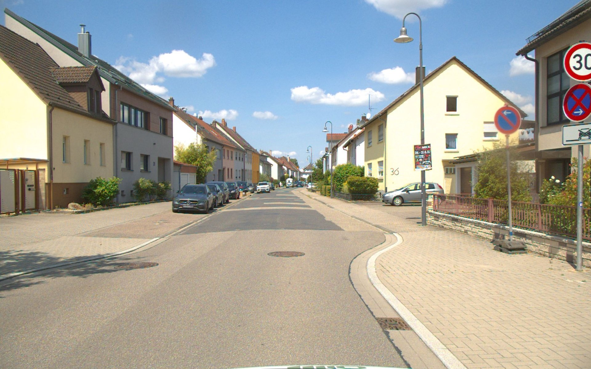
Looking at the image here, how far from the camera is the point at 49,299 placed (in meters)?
7.03

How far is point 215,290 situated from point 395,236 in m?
8.64

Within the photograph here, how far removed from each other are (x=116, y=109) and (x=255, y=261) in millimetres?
27150

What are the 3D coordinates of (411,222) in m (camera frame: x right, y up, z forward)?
(4.27, -1.50, 19.14)

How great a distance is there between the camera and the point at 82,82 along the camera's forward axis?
29223mm

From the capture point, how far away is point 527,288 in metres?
7.06

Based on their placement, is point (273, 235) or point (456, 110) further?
point (456, 110)

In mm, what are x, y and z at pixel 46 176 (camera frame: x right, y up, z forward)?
(-12468, 263, 24389)

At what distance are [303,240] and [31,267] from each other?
6.40 m

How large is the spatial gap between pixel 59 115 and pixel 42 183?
3.62 m

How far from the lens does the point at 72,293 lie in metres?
7.31

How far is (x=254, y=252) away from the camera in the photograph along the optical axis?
440 inches

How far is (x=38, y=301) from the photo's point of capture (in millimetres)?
6874

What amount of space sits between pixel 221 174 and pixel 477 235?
193 feet

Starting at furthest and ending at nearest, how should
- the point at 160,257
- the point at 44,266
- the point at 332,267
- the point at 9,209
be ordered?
the point at 9,209 > the point at 160,257 > the point at 44,266 > the point at 332,267

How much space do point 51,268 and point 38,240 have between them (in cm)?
499

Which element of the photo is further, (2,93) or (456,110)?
(456,110)

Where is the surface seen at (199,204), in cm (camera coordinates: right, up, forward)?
(-522, -114, 2583)

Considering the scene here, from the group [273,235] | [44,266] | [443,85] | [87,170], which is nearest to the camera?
[44,266]

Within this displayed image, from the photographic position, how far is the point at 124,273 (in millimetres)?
9016

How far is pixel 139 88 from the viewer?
43549mm

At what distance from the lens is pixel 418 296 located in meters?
6.76

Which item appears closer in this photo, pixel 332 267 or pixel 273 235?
pixel 332 267
